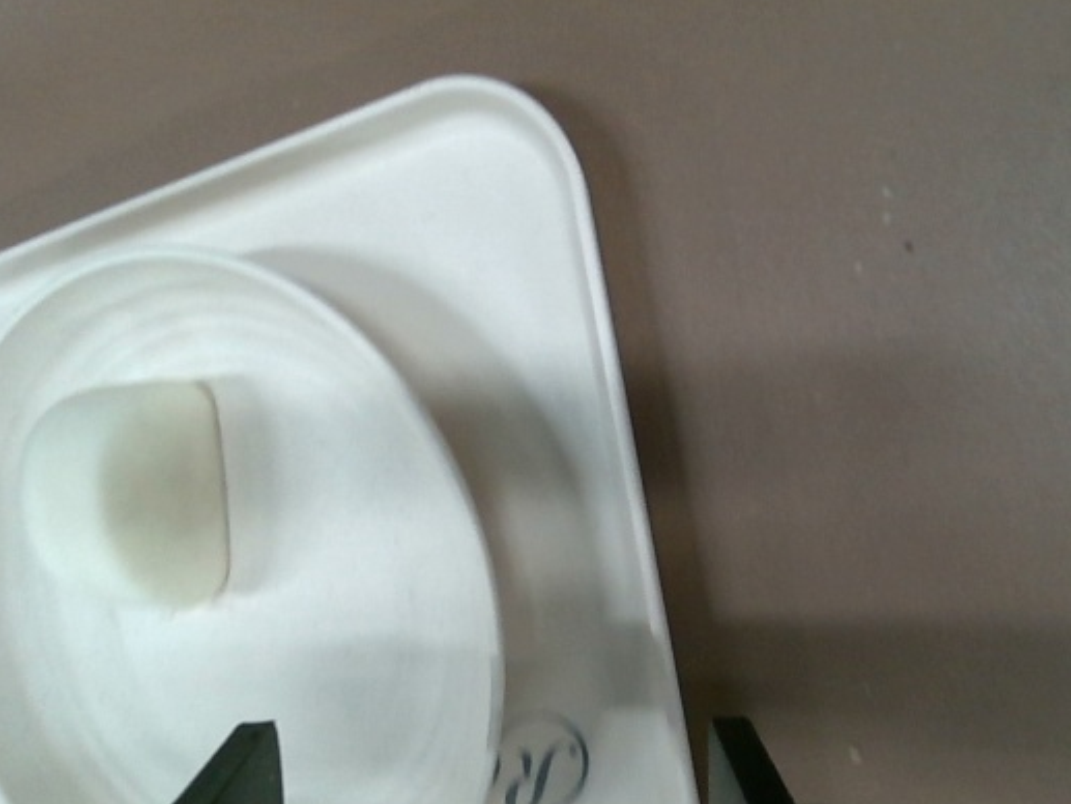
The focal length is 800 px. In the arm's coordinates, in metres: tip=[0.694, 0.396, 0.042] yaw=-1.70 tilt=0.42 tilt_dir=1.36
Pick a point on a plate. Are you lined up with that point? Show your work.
Plate: pixel (346, 630)
Spot straight below the gripper: (565, 677)
Error right in the picture ≈ -0.065 m
Error up in the picture ≈ 0.005 m
Picture right, in the arm's axes = (cos(yaw), sin(yaw)) = (cos(-1.70), sin(-1.70)) = (-0.129, -0.992)
Picture up, in the arm's axes = (-sin(yaw), cos(yaw)) = (0.992, -0.129)
Move = error right * picture right + error up * picture up = -0.065 * (-0.129, -0.992) + 0.005 * (0.992, -0.129) = (0.013, 0.064) m
New position = tip + move = (0.694, 0.396) + (0.013, 0.064) = (0.707, 0.460) m
Distance to move = sqrt(0.013^2 + 0.064^2) = 0.065 m
Lined up (within 0.02 m)? 0.065 >= 0.02, so no
